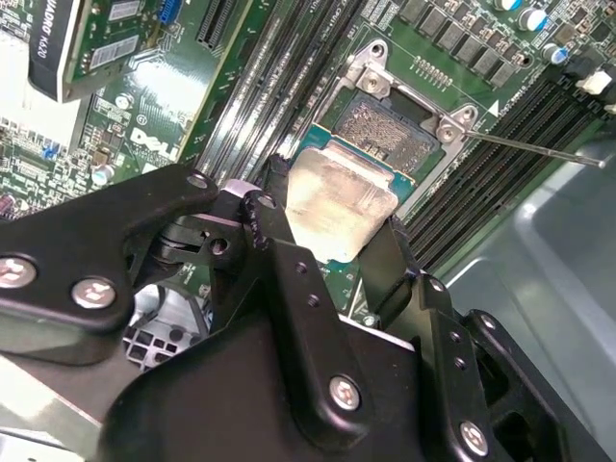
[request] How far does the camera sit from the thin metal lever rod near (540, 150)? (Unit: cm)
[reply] About 14.4 centimeters.
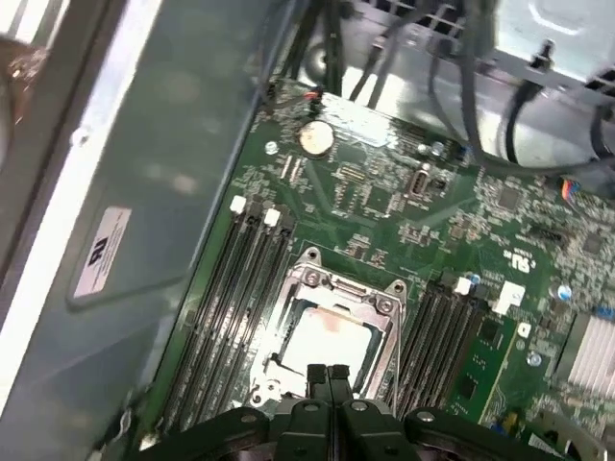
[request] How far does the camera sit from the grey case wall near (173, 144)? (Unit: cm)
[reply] About 13.7 centimeters.
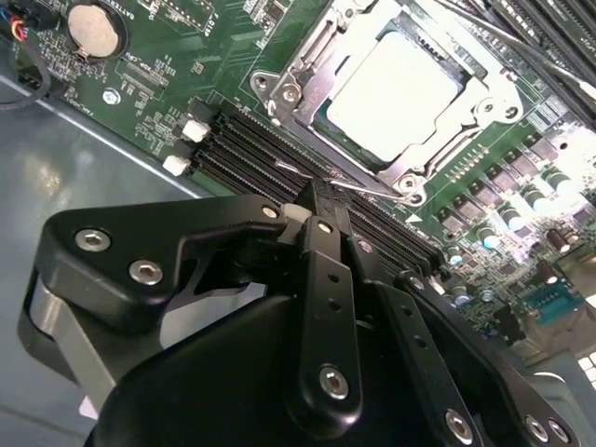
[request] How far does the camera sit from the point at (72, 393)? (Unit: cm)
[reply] About 23.3 centimeters.
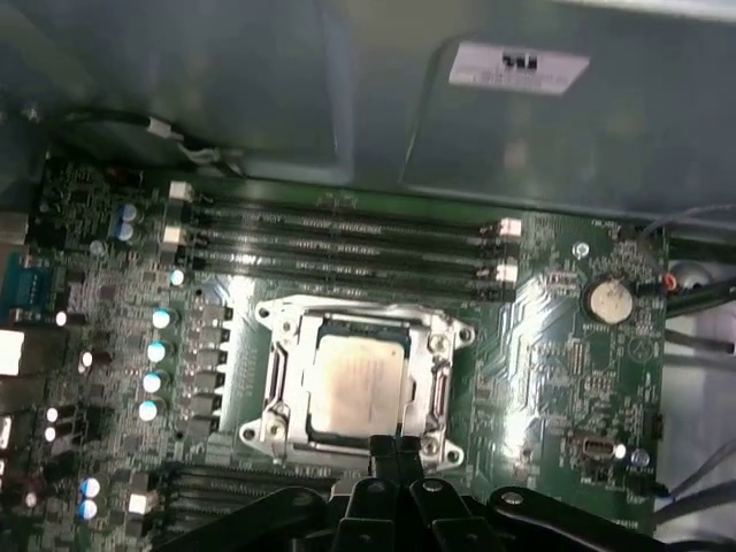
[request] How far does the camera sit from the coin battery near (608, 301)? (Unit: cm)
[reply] About 21.1 centimeters.
